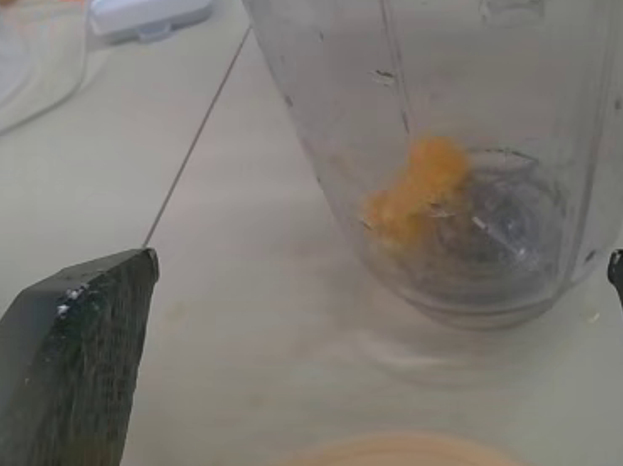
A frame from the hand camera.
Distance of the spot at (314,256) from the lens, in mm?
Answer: About 287mm.
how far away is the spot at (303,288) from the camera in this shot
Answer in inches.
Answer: Its depth is about 10.8in.
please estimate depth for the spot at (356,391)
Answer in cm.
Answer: About 23.6cm.
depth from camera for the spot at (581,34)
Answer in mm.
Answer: About 137mm.
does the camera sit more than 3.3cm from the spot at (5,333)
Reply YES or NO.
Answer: YES.
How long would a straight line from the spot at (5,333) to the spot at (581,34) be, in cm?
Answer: That's roughly 12.3cm.
